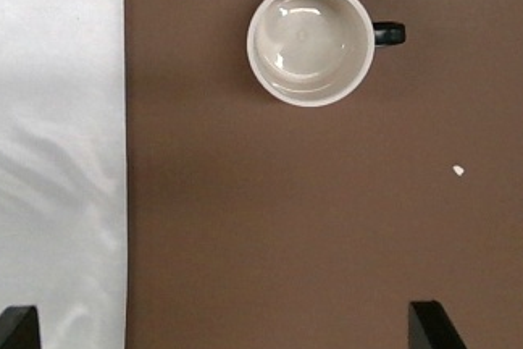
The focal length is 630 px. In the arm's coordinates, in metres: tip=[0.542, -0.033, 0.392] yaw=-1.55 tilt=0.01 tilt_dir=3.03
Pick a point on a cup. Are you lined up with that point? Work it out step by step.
Cup: pixel (315, 37)
Going straight down, the gripper lands at: (251, 94)
Gap right in the image ≈ 0.056 m
Gap up in the image ≈ 0.050 m
Image right, in the arm's axes = (cos(yaw), sin(yaw)) = (cos(-1.55), sin(-1.55)) = (0.021, -1.000)
Image up, in the arm's axes = (-sin(yaw), cos(yaw)) = (1.000, 0.021)
Move = gap right × image right + gap up × image up = 0.056 × (0.021, -1.000) + 0.050 × (1.000, 0.021) = (0.051, -0.055) m
Goal = tip + move = (0.542, -0.033) + (0.051, -0.055) = (0.593, -0.088) m
Length of the move = √(0.051² + (-0.055)²) = 0.075 m
Lined up (within 0.02 m)? 0.075 ≥ 0.02, so no
